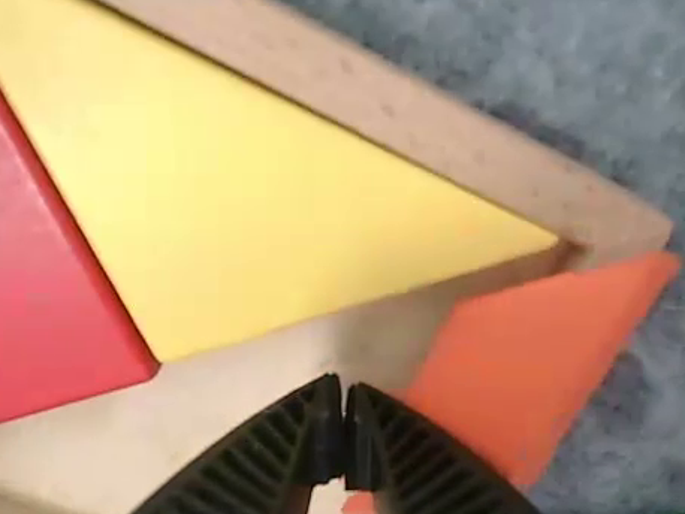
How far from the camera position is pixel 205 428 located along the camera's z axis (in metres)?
0.131

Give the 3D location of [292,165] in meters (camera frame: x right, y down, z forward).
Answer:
(-0.007, -0.013, 0.100)

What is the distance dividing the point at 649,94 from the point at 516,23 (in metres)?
0.024

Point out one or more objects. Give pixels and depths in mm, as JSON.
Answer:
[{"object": "tray", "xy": [398, 100], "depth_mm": 96}]

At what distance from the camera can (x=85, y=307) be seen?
0.112m

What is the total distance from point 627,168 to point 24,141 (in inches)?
3.60

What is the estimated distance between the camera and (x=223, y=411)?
129 mm

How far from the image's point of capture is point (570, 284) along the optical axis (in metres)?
0.093

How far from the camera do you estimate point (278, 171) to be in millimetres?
101

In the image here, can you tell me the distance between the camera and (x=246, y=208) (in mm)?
103

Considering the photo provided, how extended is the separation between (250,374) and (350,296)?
0.097 feet

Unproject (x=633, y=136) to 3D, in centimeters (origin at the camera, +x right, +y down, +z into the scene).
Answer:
(4.6, -1.9, 10.5)

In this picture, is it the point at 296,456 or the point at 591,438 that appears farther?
the point at 591,438

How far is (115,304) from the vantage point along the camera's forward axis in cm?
11.2

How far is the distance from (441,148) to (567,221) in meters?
0.022

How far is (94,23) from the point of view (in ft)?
0.312

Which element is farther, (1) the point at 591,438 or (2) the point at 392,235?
(1) the point at 591,438

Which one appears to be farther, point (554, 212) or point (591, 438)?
point (591, 438)
